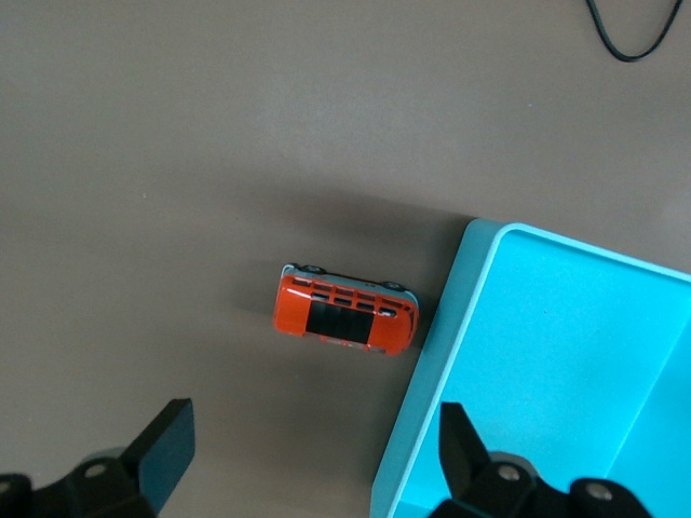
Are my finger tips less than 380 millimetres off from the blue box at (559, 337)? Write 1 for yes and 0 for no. 1
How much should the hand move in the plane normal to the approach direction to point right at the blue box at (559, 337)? right by 206 millimetres and down by 35 millimetres
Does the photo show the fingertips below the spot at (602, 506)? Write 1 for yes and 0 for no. 0
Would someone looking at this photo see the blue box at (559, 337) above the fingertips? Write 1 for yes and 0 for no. 1
